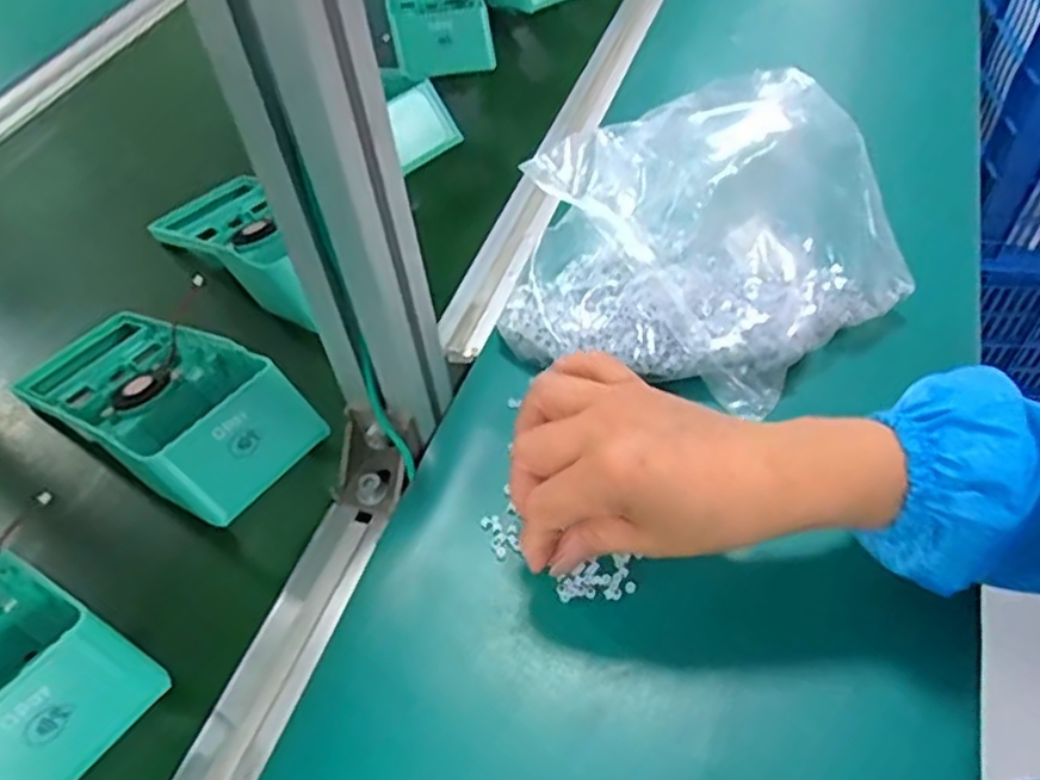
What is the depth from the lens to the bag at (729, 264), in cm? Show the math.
Edge pixels: (514, 285), (913, 285)
Real size parallel to the image plane ≈ 23.5 cm
Apparent size = 913 - 514 = 399 px
Focal length ≈ 770 px
Distance = focal length * real size / apparent size = 770 * 23.5 / 399 = 45.4 cm
